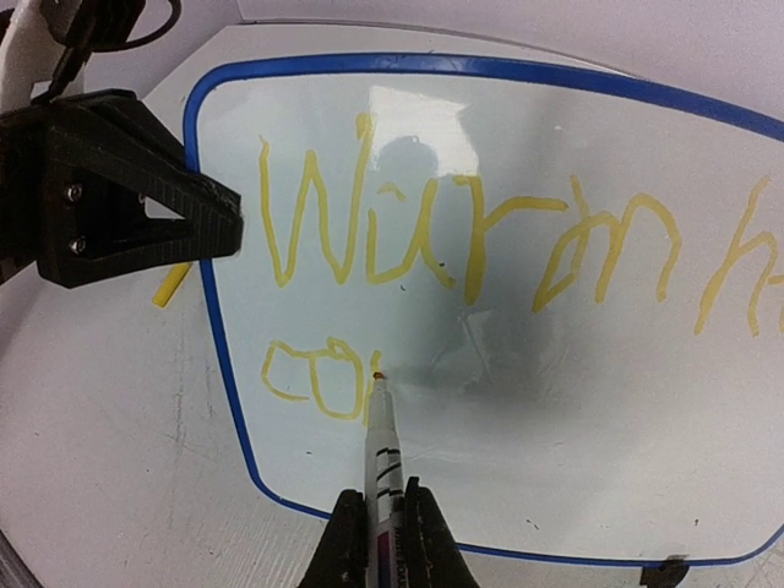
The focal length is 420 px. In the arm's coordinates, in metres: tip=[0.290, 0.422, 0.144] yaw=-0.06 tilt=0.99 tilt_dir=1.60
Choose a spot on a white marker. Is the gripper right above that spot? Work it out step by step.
White marker: at (382, 442)
Going straight down, the gripper lands at: (422, 510)
Offset right in the picture ≈ -0.003 m
Offset up in the picture ≈ 0.017 m
Picture right, in the arm's axes = (cos(yaw), sin(yaw)) = (cos(-0.06), sin(-0.06)) = (0.998, -0.060)
Picture up, in the arm's axes = (-sin(yaw), cos(yaw)) = (0.060, 0.998)
Move = offset right * picture right + offset up * picture up = -0.003 * (0.998, -0.060) + 0.017 * (0.060, 0.998) = (-0.002, 0.017) m
Target = tip + move = (0.290, 0.422) + (-0.002, 0.017) = (0.288, 0.439) m
Distance to move = sqrt((-0.002)^2 + 0.017^2) = 0.017 m
Lined up (within 0.02 m)? 0.017 < 0.02, so yes
